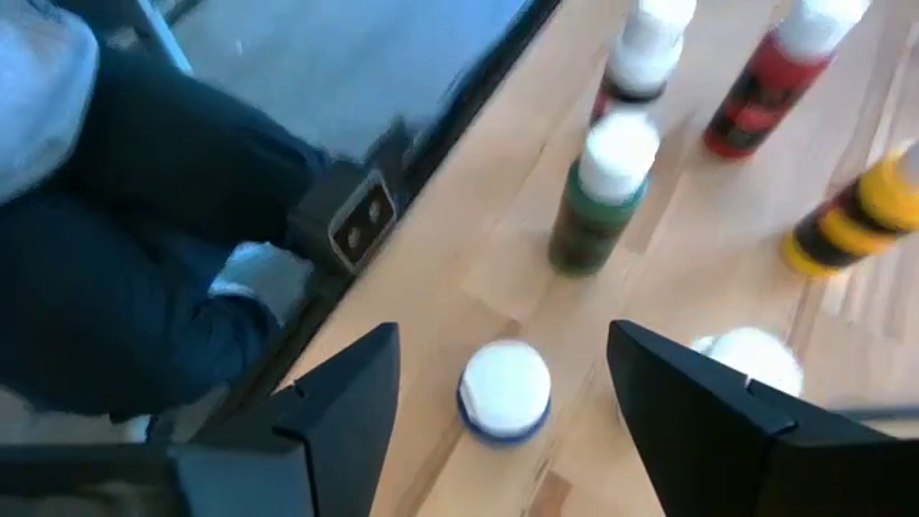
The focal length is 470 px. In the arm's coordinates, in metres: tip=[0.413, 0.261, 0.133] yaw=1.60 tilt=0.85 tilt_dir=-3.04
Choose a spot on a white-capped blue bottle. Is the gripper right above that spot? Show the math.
White-capped blue bottle: at (503, 391)
Spot straight below the gripper: (513, 375)
Gap right in the picture ≈ -0.003 m
Gap up in the picture ≈ -0.004 m
Picture right, in the arm's axes = (cos(yaw), sin(yaw)) = (cos(1.60), sin(1.60)) = (-0.029, 1.000)
Picture up, in the arm's axes = (-sin(yaw), cos(yaw)) = (-1.000, -0.029)
Move = gap right · picture right + gap up · picture up = -0.003 · (-0.029, 1.000) + (-0.004) · (-1.000, -0.029) = (0.004, -0.003) m
Target = tip + move = (0.413, 0.261) + (0.004, -0.003) = (0.417, 0.258) m
Length of the move = √(0.004² + (-0.003)²) = 0.005 m
Lined up (within 0.02 m)? 0.005 < 0.02, so yes
